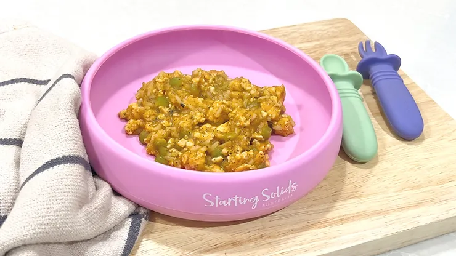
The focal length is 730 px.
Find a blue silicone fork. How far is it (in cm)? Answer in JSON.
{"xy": [390, 90], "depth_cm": 57.0}
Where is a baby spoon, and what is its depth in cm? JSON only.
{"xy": [352, 111], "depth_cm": 54.6}
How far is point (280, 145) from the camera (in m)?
0.53
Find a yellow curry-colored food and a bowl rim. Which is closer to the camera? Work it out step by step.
Yellow curry-colored food: at (208, 121), depth ≈ 51.8 cm
Bowl rim: at (214, 176), depth ≈ 45.6 cm
Depths: 45.6 < 51.8
Closer to the camera: bowl rim
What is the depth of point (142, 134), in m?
0.52
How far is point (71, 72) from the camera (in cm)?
50.8
